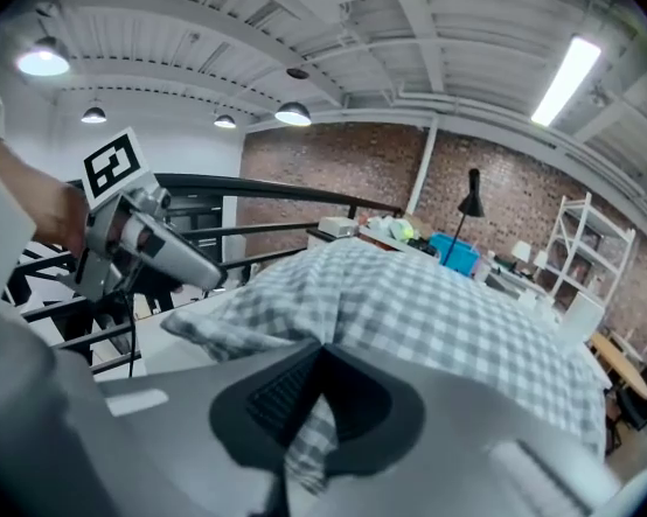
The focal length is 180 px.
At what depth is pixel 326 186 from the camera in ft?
11.663

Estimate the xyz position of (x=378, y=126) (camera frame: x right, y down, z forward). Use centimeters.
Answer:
(98.6, -235.3, 263.8)

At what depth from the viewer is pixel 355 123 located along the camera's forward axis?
288.5 cm

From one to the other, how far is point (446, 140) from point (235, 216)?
274.18 inches

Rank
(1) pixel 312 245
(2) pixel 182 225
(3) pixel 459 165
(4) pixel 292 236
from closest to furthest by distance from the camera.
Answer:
(1) pixel 312 245 → (3) pixel 459 165 → (4) pixel 292 236 → (2) pixel 182 225

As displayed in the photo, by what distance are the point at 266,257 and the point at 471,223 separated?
2.744 meters

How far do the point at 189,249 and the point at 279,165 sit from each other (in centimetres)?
502.8

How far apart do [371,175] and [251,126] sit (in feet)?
14.735

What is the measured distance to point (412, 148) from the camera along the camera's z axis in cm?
240.1

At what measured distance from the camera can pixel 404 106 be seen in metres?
2.233

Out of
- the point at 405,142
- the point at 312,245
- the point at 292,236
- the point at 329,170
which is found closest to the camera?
the point at 312,245

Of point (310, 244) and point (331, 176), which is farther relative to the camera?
point (331, 176)

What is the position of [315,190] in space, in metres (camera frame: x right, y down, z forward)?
(-0.046, -0.415, 1.038)

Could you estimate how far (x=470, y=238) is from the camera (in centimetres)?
212.8

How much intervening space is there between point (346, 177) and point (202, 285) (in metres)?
3.530

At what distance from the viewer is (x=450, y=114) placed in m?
1.881

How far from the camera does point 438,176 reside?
2.259 metres

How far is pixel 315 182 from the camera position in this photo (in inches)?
146.22

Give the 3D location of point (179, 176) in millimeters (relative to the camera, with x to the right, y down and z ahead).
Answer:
(-489, -278, 467)

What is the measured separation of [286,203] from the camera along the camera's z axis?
4.392m

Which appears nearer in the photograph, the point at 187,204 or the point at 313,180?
the point at 313,180

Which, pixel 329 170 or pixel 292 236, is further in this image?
pixel 292 236

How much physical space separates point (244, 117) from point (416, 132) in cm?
556.4
